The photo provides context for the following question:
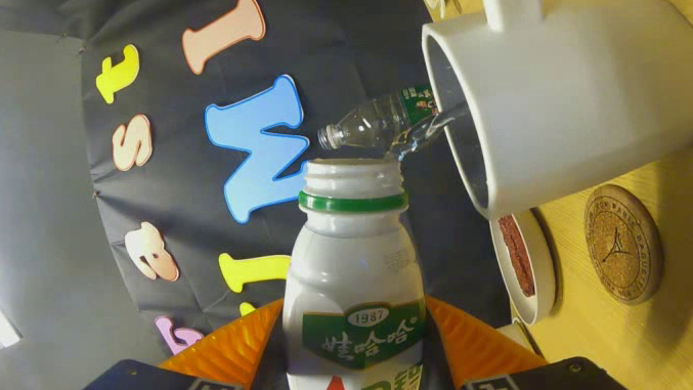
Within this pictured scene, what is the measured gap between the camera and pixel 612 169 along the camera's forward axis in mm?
65

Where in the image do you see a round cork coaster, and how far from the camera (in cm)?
(622, 243), 11.1 cm

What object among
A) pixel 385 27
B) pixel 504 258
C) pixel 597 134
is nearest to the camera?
pixel 597 134

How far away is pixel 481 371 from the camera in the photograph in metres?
0.082

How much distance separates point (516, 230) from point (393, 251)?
21.0 centimetres

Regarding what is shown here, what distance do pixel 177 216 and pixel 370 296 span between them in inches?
38.23

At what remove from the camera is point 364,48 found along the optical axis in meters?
0.704

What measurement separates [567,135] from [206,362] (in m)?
0.123

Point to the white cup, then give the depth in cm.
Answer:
(574, 92), 5.7 cm

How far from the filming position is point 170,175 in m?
0.906

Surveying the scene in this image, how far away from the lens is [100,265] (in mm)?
1190

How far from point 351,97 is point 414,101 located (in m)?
0.468

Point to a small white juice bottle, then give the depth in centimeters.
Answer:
(354, 297), 9.9 centimeters

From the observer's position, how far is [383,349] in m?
0.102

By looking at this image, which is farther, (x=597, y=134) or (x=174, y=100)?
(x=174, y=100)

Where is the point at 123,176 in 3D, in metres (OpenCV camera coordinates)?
(-0.775, -0.054, 0.980)

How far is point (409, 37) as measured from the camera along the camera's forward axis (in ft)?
2.207

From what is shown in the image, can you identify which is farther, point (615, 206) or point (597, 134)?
point (615, 206)

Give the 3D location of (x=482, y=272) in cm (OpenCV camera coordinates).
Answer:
(30.3, 20.7, 69.7)

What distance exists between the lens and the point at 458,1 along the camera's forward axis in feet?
0.977

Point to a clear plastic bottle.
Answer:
(375, 123)
